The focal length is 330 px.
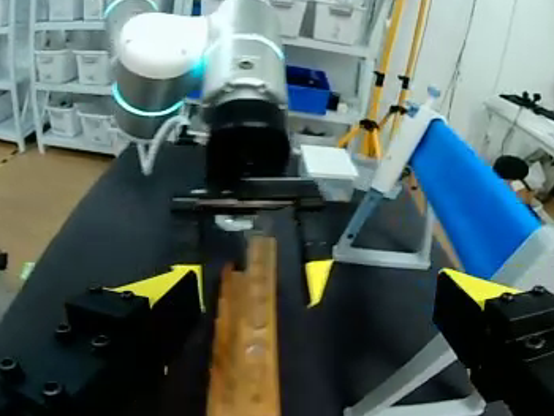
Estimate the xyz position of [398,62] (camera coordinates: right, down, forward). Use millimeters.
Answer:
(878, -1056, 2162)

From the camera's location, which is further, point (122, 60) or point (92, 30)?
point (92, 30)

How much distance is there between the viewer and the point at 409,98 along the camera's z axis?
7.709 feet

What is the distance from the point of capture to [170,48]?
0.324 metres

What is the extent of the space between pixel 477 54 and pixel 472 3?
1.417ft

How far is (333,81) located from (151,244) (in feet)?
7.070

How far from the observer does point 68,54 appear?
5.770 ft

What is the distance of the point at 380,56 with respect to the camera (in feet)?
5.416

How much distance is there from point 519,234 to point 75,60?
250.2 centimetres

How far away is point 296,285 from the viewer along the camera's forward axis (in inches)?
18.99

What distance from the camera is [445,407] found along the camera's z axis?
29.8cm

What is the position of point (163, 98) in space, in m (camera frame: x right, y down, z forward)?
(-0.139, -0.125, 0.370)

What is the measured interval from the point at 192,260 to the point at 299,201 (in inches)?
4.13

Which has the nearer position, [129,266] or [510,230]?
[510,230]

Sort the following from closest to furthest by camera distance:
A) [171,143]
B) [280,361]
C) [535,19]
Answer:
[280,361]
[171,143]
[535,19]

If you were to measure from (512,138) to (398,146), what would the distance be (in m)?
2.867

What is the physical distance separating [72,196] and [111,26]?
1.697 metres

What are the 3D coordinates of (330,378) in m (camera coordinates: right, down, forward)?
(0.055, 0.204, 0.354)

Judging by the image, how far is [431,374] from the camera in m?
0.223

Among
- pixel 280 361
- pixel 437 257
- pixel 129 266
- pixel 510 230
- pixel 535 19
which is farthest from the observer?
pixel 535 19

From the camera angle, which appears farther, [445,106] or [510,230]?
[445,106]

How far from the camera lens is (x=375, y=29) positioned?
1904 millimetres

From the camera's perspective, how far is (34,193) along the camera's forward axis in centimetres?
172.0
